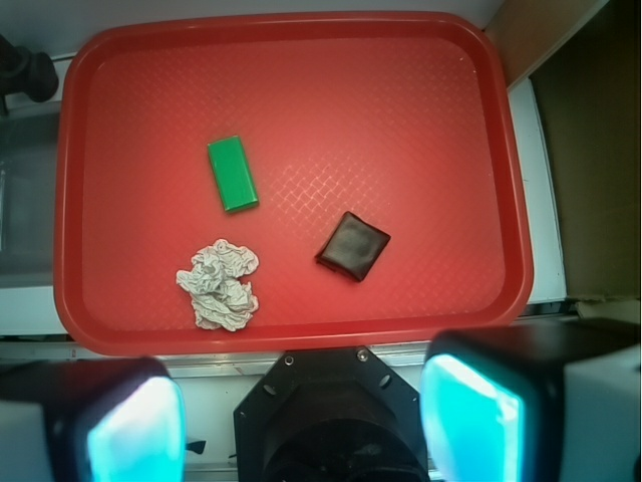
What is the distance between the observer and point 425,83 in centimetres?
31.3

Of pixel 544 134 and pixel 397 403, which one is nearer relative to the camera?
pixel 397 403

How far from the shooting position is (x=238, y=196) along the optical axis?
0.920 feet

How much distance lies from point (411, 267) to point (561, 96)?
0.744 ft

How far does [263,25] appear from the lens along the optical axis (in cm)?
30.3

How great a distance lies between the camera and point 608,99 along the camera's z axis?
24.5cm

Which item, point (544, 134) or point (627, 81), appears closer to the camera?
point (627, 81)

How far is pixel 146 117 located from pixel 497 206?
0.337m

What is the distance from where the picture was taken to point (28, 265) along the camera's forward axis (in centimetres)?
28.9

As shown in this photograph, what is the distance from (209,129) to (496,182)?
273 millimetres

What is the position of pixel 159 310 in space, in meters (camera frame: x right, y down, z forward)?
(-0.126, 0.056, 0.283)

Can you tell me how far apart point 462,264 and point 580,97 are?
18.8 centimetres

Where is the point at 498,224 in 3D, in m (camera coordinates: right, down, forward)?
(0.180, -0.020, 0.303)

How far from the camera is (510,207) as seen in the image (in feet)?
0.978

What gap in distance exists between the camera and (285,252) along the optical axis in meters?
0.291

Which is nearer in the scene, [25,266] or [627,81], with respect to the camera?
[627,81]

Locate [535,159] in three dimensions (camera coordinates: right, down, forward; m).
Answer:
(0.238, -0.090, 0.328)

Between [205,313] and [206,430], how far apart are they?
104 millimetres

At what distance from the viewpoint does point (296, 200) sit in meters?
0.295

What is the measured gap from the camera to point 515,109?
33.1 cm

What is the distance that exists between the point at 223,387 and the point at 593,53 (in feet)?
1.406
